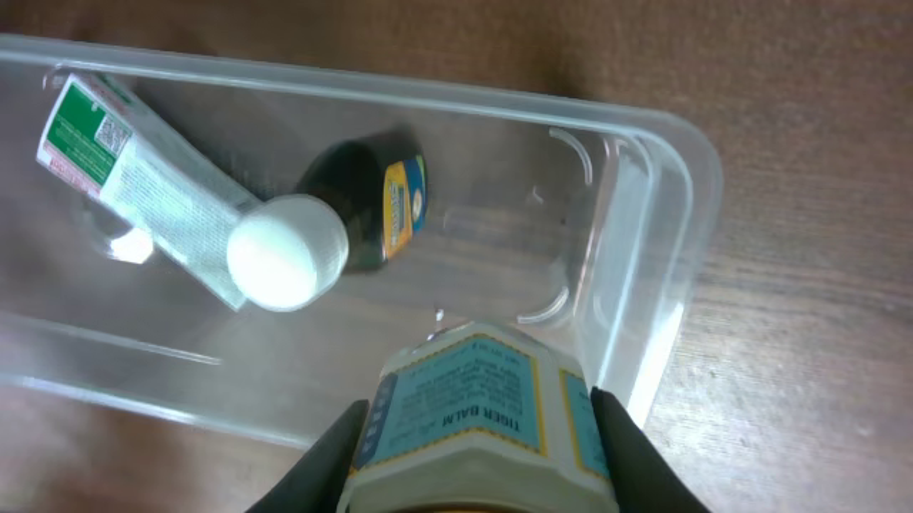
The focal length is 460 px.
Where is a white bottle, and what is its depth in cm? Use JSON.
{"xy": [480, 442], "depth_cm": 6.6}
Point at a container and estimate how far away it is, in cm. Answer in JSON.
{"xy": [557, 250], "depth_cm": 23.4}
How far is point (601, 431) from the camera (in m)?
0.078
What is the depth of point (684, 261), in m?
0.130
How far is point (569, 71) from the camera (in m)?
0.204
